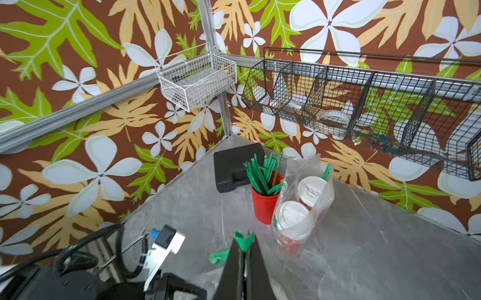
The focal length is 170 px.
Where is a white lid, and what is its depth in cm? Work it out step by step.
Pixel: (311, 185)
Opposite edges: (302, 201), (317, 176)
Span in pixels = √((317 − 302)² + (201 − 176)²) = 29 px
Real span ≈ 8.3 cm
Distance from the camera = focal length × real span ÷ span in pixels = 170 × 8.3 ÷ 29 = 48.7 cm
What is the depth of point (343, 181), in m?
0.695
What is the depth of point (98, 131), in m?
0.539
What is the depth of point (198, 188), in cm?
73.2
